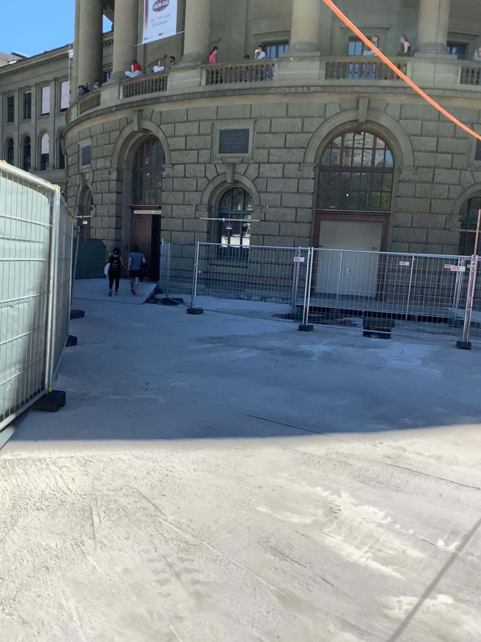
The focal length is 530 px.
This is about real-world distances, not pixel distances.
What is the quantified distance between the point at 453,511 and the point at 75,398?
3231 mm

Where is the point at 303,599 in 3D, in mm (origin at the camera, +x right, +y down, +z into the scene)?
(274, 1244, 2365)

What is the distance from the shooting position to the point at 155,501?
315cm

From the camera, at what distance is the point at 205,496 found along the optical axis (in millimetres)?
3277

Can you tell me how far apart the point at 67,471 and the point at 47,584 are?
121cm

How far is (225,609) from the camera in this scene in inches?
88.8

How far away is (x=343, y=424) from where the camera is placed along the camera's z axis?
16.1 ft

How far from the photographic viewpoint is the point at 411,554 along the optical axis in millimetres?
2803

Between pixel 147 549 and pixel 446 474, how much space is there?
7.74 ft

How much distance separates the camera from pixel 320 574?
8.40 feet

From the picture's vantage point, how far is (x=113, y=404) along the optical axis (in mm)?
4812

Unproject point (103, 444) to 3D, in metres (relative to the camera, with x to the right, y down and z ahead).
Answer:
(-1.06, 0.95, 4.05)

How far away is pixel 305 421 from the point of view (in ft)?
16.1

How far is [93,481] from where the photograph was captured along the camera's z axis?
336 cm

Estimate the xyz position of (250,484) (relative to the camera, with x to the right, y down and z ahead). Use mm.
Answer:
(59, 1090, 3520)

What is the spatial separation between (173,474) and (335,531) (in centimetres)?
117
